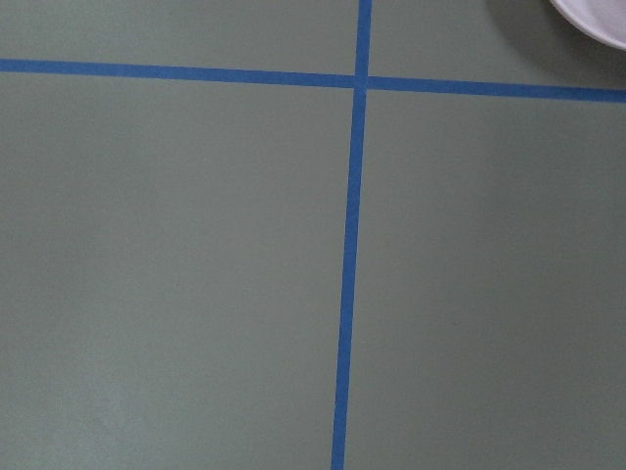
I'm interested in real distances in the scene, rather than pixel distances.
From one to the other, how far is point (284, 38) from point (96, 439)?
354 millimetres

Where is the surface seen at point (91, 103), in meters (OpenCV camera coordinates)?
(-0.176, -0.106, 0.360)

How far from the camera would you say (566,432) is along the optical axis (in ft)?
1.164

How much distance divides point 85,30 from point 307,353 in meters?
0.311

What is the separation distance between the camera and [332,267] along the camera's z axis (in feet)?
1.173

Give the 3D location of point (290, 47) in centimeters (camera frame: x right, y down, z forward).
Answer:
(-1.8, -14.8, 35.4)

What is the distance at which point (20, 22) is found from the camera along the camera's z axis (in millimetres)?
360

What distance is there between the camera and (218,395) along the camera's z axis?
36.3cm

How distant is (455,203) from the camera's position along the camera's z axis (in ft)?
1.159

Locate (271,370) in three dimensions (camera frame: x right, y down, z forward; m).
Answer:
(-0.033, 0.106, 0.361)

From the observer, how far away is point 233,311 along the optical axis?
0.361 m

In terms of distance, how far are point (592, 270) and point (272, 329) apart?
0.831 ft

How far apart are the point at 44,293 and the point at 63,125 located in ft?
0.443

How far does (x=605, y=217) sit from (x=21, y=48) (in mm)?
479

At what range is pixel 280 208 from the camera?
0.358 meters

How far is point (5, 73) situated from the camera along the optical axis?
36.1 cm

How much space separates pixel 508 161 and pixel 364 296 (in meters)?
0.153

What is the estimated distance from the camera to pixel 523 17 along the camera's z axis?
1.140 ft
